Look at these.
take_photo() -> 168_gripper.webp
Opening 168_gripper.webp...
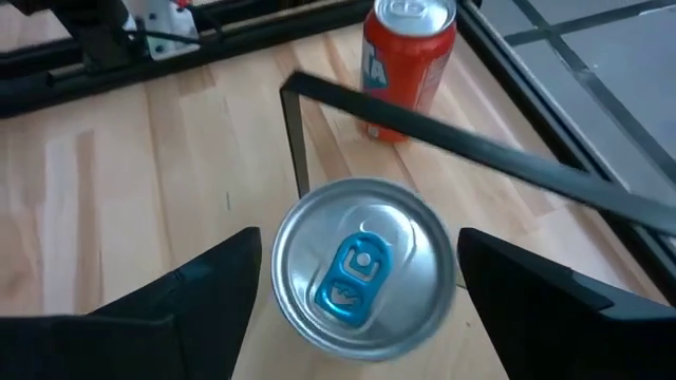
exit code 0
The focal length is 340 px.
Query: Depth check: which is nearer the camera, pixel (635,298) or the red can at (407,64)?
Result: Pixel (635,298).
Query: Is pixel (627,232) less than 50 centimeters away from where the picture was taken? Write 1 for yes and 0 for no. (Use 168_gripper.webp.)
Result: 1
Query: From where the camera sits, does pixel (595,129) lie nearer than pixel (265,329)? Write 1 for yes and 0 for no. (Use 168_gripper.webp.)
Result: 0
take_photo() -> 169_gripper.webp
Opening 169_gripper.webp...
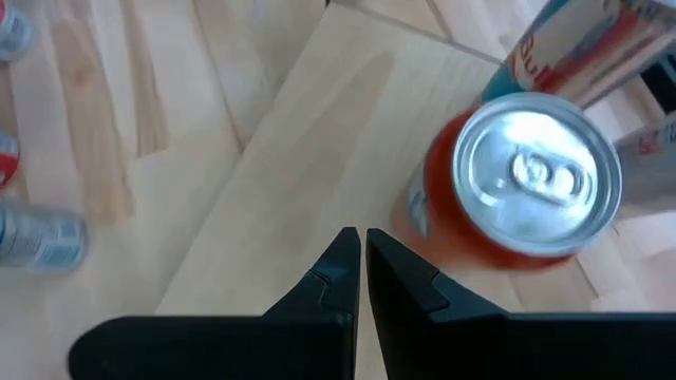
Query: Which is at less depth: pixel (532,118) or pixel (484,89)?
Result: Pixel (532,118).
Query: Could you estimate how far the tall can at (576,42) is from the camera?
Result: Approximately 14.3 centimeters.
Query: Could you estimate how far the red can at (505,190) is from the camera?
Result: Approximately 11.2 centimeters.
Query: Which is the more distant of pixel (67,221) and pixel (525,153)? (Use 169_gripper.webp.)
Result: Pixel (67,221).
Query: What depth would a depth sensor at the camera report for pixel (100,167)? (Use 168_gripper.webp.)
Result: Approximately 32.0 centimeters.
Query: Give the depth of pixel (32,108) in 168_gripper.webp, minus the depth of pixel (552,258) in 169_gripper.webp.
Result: 24.1 centimeters.
